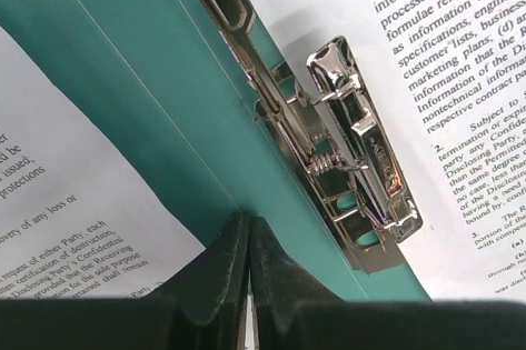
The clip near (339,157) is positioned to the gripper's right.
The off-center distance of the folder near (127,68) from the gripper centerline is 36 millimeters to the left.
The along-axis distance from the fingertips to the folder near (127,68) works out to 24 millimeters.
